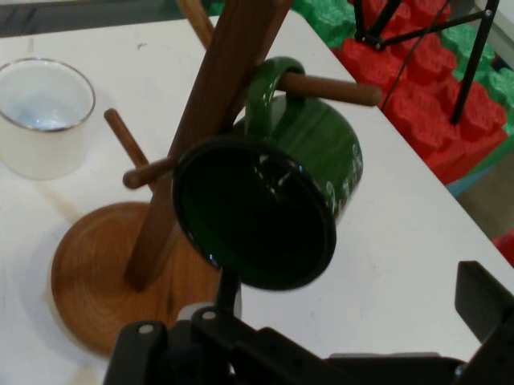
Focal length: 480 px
Prompt: Would a person carrying the wooden mug tree at (125, 268) over to the white cup at (46, 98) have to move it toward the right or the left side of the photo?
Response: left

Prompt: which way does the white cup at (46, 98) need to move to get to the green mug at (263, 190)? left or right?
Response: right

Prompt: Against the green mug at (263, 190), is the white cup at (46, 98) farther from or nearer to the camera? Reply farther or closer.
Response: farther

Prompt: Is the green mug at (263, 190) too wide to fit between gripper fingers opened all the way to 20 centimeters?
Response: nope

Prompt: Vertical direction only, in the image: which way is the white cup at (46, 98) from the wooden mug tree at (125, 268), up or down?
Response: up

Prompt: is the wooden mug tree at (125, 268) down or up from the green mug at (263, 190) in the photo? one word answer
Response: down

